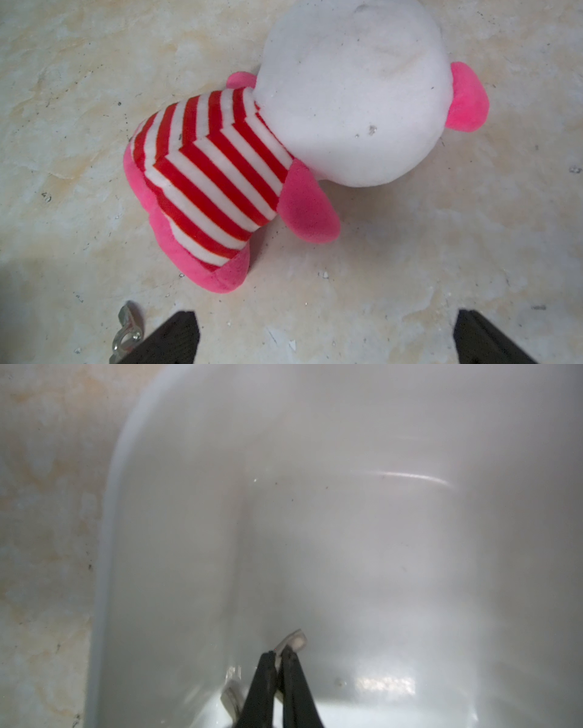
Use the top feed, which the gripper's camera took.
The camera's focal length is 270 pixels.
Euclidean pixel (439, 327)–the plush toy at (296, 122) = 139 mm
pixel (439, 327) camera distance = 158 mm
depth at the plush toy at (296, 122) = 132 mm
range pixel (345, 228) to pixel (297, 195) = 54 mm
